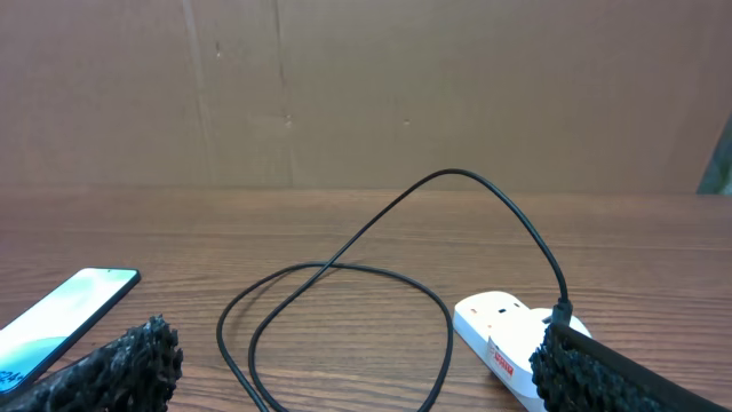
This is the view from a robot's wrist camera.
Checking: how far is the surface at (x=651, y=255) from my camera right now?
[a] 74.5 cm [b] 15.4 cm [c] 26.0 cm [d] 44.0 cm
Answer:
[d]
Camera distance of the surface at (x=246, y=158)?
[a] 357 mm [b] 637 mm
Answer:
[b]
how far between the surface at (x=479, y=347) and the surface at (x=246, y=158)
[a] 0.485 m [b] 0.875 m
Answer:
[a]
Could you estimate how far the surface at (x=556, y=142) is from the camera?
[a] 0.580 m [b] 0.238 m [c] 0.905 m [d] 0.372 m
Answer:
[a]
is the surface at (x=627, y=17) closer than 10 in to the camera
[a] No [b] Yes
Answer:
[a]
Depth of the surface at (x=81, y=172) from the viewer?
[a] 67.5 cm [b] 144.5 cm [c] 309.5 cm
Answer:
[a]
